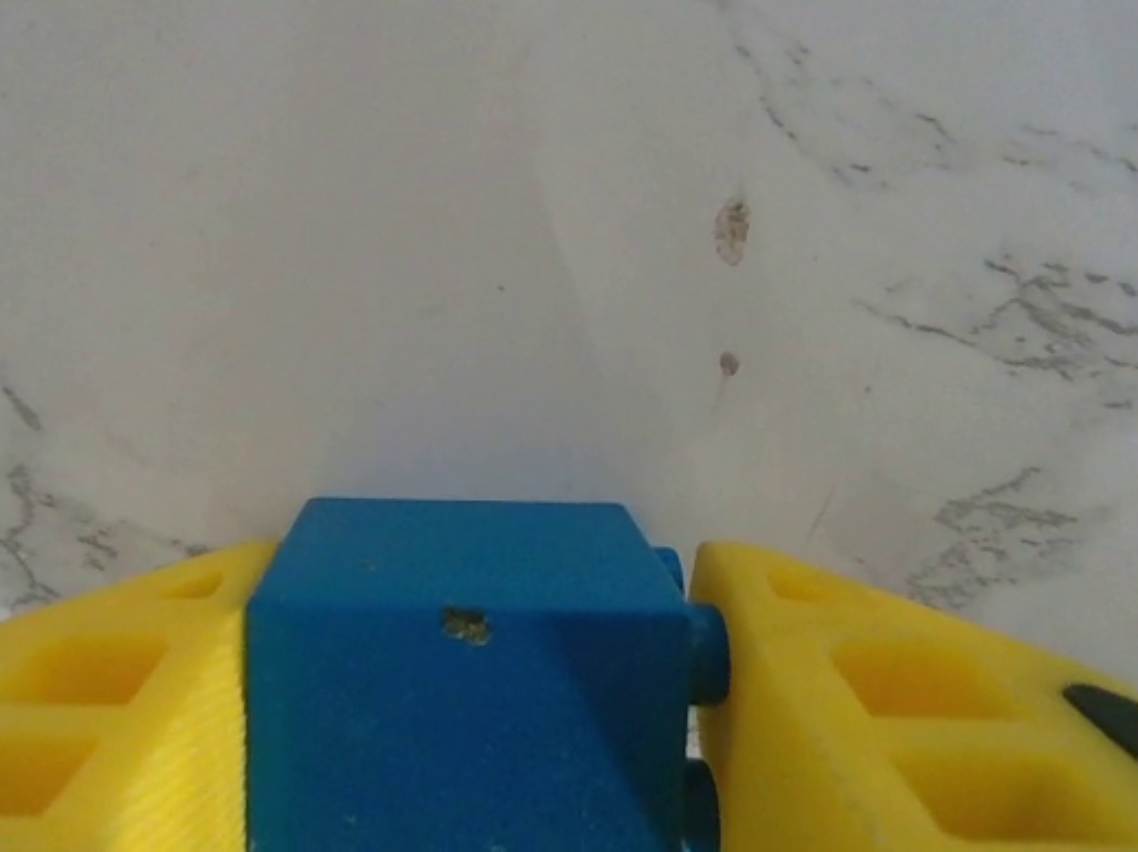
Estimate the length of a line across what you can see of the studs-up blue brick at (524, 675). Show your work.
True size ≈ 4.3 cm
Edges: (249, 675), (726, 675)
Apparent size = 726 − 249 = 477 px
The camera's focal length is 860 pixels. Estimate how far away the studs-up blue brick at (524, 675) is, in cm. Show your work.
Depth = focal length × true size ÷ apparent size = 860 × 4.3 ÷ 477 = 7.8 cm
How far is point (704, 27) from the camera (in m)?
0.100
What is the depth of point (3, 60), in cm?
9.8
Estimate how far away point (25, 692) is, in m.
0.069
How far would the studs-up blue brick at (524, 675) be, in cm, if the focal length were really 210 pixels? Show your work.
Depth = focal length × true size ÷ apparent size = 210 × 4.3 ÷ 477 = 1.9 cm
